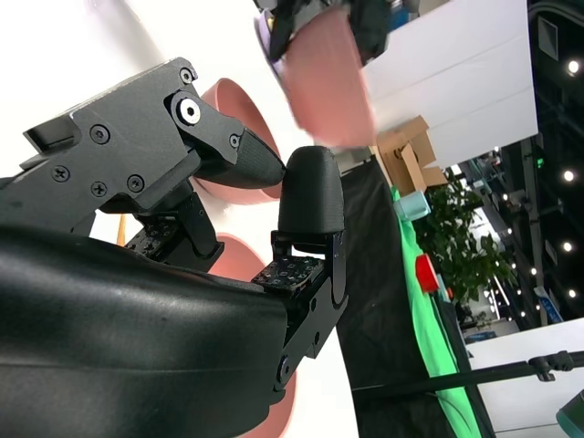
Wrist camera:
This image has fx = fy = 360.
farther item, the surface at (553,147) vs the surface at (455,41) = surface at (553,147)
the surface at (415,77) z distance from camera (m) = 1.98
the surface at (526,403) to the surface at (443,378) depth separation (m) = 0.83
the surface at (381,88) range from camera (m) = 2.02
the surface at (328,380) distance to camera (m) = 0.46
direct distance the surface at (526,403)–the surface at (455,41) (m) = 1.77
